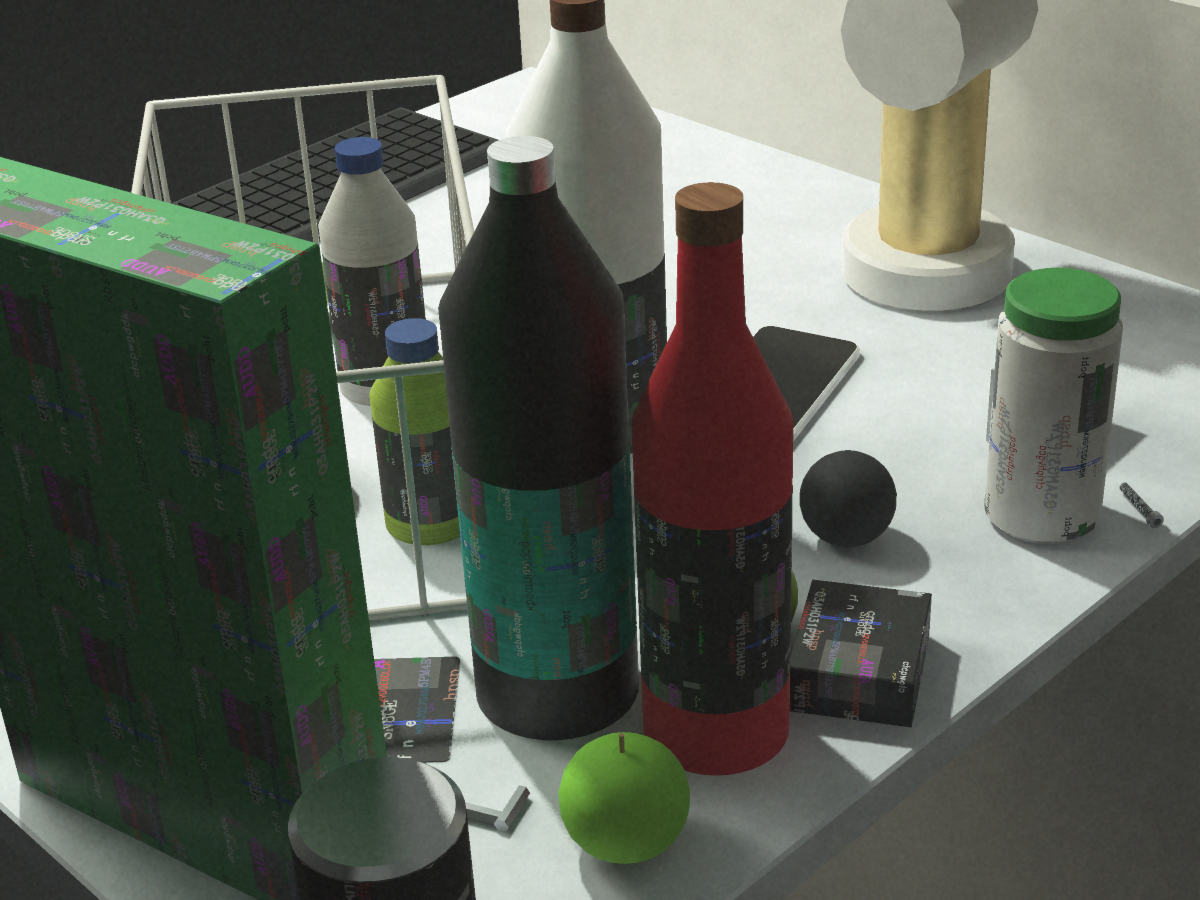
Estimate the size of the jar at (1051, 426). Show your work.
Real size ~ 15.9 cm
Opposite edges: (1043, 543), (1064, 268)
Size in pixels = sqrt((1064 - 1043)**2 + (543 - 268)**2) = 276 px
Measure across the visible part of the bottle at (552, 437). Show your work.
Real size ~ 8.5 cm
Opposite edges: (451, 442), (628, 434)
Size in pixels = sqrt((628 - 451)**2 + (442 - 434)**2) = 177 px
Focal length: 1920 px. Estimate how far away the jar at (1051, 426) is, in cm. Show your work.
Depth = focal length * real size / size in pixels = 1920 * 15.9 / 276 = 110.6 cm
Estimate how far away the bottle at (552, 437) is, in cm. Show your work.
Depth = focal length * real size / size in pixels = 1920 * 8.5 / 177 = 92.2 cm
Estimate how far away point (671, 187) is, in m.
1.573
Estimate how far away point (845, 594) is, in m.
1.042
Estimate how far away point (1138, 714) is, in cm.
159.5
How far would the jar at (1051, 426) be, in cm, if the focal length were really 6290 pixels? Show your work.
Depth = focal length * real size / size in pixels = 6290 * 15.9 / 276 = 362.4 cm
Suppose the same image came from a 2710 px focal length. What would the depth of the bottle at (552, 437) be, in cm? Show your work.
Depth = focal length * real size / size in pixels = 2710 * 8.5 / 177 = 130.1 cm
